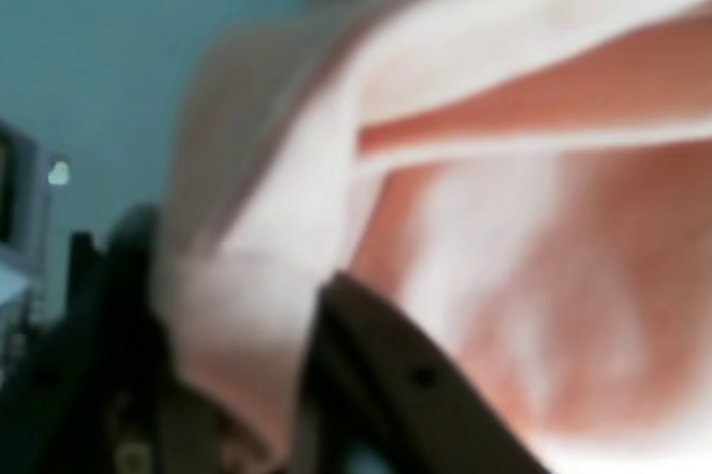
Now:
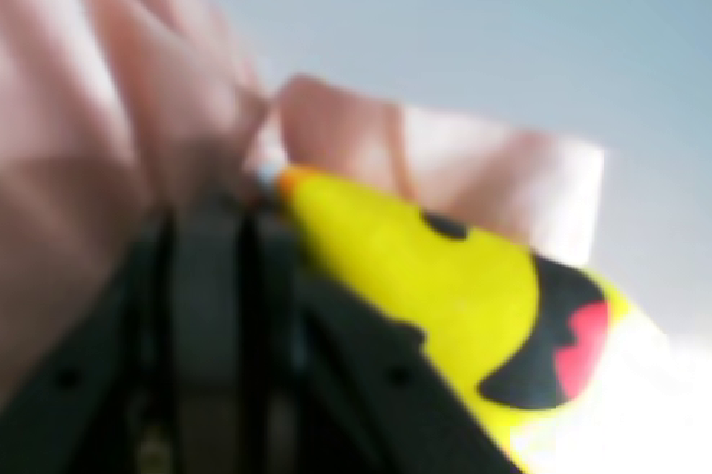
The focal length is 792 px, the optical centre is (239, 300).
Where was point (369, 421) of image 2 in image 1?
on the gripper
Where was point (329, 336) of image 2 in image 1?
on the gripper
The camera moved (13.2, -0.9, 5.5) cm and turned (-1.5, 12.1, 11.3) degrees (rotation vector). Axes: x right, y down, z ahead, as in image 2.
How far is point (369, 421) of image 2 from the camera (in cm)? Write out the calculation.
Same point in image 1: it moves with the camera, so can't triangulate
Depth ≈ 7.8 cm
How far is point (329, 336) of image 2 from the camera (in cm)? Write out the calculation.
Same point in image 1: it moves with the camera, so can't triangulate
Depth ≈ 9.0 cm
